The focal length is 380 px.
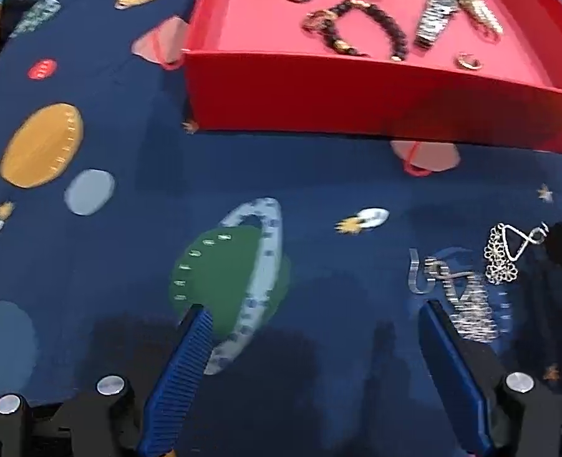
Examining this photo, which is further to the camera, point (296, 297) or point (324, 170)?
point (324, 170)

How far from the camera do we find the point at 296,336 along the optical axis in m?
0.144

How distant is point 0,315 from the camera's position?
138 millimetres

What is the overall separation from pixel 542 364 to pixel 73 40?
0.332m

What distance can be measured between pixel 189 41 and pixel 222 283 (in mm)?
97

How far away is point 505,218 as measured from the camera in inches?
6.54

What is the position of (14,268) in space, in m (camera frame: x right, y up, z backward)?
(-0.124, -0.020, -0.147)

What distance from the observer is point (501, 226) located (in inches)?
6.47

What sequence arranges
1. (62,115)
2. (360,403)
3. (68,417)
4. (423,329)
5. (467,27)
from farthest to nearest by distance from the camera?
(467,27), (62,115), (360,403), (423,329), (68,417)

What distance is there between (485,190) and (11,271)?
0.232 metres

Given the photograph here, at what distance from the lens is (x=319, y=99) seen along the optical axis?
0.157 metres

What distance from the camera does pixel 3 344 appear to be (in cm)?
13.3

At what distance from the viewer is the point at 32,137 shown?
0.581 feet

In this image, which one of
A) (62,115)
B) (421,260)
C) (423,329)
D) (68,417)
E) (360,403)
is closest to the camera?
(68,417)

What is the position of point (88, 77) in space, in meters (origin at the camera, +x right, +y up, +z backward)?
(-0.117, 0.087, -0.196)

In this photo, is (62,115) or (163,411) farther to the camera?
(62,115)

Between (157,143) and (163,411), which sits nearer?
(163,411)

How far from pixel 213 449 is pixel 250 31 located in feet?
0.717

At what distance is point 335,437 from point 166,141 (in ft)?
0.490

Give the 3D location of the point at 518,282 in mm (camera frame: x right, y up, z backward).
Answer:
(110, -27, -154)

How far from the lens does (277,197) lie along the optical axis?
166 millimetres

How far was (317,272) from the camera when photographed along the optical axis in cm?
15.4
